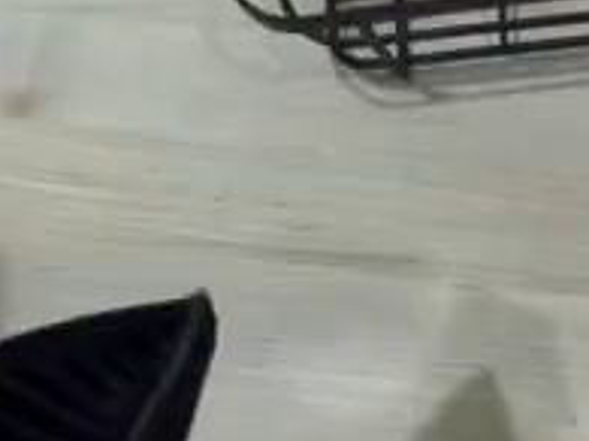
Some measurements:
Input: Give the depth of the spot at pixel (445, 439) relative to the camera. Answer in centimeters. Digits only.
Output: 39.1
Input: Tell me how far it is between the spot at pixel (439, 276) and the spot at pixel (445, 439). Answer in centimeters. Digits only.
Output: 5.9
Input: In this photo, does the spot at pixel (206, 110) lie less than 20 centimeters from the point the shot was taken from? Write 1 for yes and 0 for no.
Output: 0
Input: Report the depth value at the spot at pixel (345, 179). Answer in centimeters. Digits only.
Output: 42.2
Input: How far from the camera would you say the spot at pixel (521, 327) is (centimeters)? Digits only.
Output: 39.2
